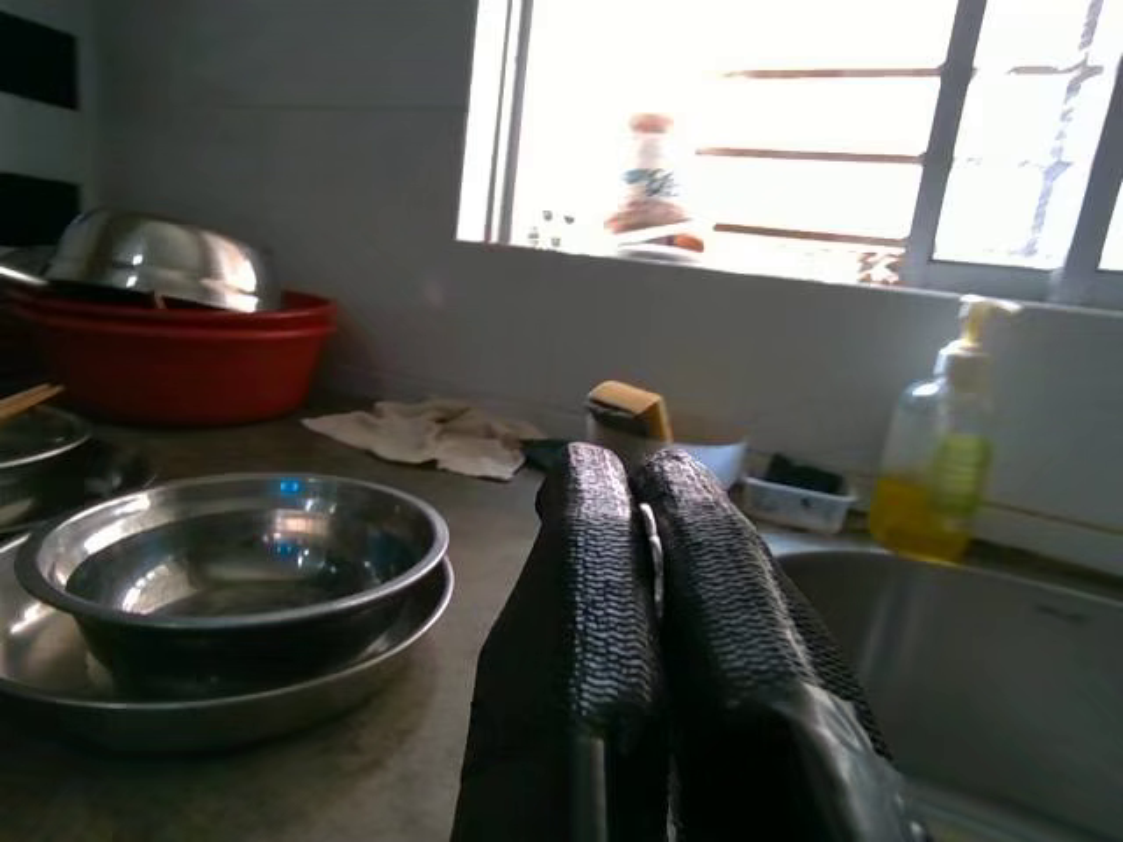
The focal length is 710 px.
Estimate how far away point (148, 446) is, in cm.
57.6
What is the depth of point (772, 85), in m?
0.76
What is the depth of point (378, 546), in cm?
34.5
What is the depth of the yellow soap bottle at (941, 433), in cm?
52.4
